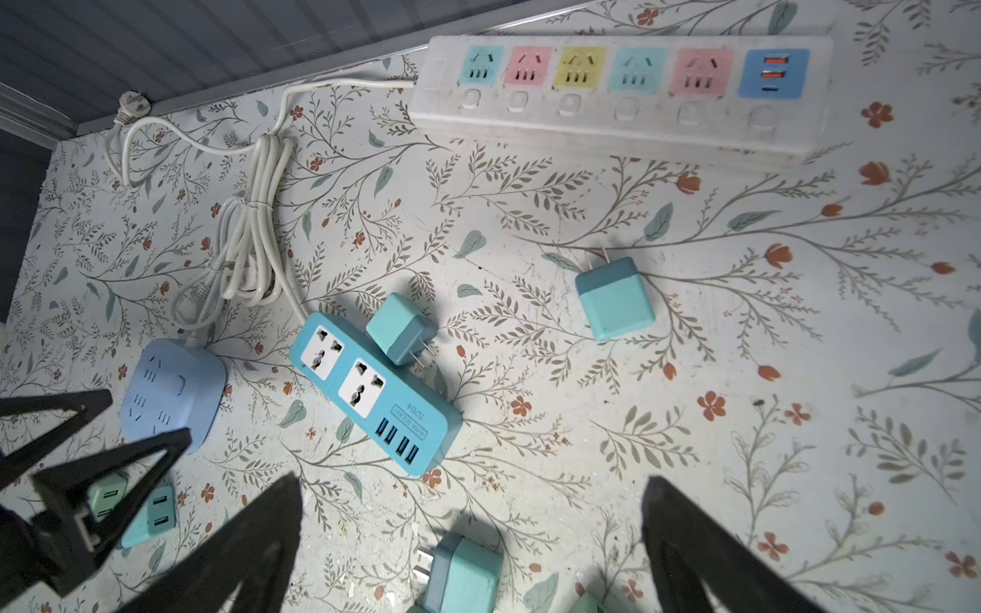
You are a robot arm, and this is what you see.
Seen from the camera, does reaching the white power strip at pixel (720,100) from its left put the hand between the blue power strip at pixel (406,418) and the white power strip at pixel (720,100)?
yes
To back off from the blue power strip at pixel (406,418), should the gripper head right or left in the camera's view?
right
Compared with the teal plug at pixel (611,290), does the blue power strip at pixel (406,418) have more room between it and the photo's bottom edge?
no
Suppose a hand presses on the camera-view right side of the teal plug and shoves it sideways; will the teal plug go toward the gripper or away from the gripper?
toward the gripper
